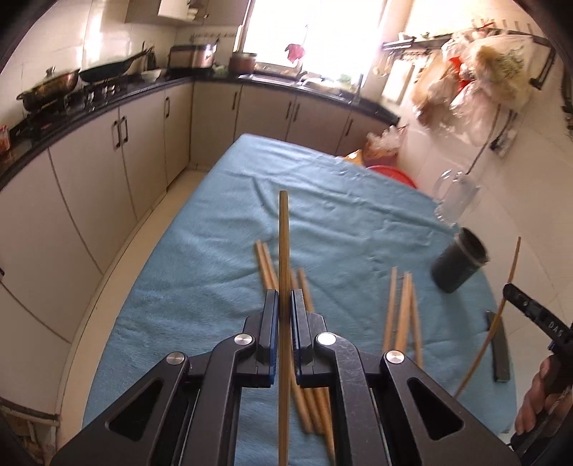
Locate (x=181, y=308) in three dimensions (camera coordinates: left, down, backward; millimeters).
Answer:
(108, 73, -205)

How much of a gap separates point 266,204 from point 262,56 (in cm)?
192.7

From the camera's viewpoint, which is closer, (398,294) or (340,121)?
(398,294)

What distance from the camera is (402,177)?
3.019 ft

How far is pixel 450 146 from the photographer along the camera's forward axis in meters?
0.714

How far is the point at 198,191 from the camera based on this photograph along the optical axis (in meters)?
0.341

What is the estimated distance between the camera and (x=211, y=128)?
1.396m

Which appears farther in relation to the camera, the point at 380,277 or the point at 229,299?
the point at 380,277

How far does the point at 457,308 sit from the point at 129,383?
49.0 cm

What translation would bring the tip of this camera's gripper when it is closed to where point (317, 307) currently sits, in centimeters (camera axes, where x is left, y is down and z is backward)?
(-3.9, 4.5, -11.9)

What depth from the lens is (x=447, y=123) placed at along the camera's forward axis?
0.716 meters

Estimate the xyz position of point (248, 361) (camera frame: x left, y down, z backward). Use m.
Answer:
(0.013, 0.043, -0.069)

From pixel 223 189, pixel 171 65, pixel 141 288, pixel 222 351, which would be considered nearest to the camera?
pixel 222 351

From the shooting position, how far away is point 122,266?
0.926 metres

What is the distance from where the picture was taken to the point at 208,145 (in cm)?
149.6

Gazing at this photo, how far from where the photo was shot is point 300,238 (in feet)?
1.059

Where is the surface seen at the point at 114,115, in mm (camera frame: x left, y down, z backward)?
(706, -510, -599)

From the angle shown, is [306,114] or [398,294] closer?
[398,294]

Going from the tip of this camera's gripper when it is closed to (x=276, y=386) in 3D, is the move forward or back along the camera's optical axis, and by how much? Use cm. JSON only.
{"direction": "forward", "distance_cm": 4.3}

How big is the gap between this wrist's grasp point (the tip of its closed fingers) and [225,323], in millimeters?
111

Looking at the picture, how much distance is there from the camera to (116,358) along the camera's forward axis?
5.65 inches

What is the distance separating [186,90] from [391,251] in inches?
58.74

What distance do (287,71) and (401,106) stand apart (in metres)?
1.014

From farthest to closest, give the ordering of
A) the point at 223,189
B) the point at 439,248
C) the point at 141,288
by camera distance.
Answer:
the point at 439,248
the point at 223,189
the point at 141,288

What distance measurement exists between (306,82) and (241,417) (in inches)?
68.14

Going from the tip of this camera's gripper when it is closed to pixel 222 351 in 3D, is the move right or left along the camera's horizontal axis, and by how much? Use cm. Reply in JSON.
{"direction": "left", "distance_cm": 2.1}

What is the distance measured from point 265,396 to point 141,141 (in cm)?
120.2
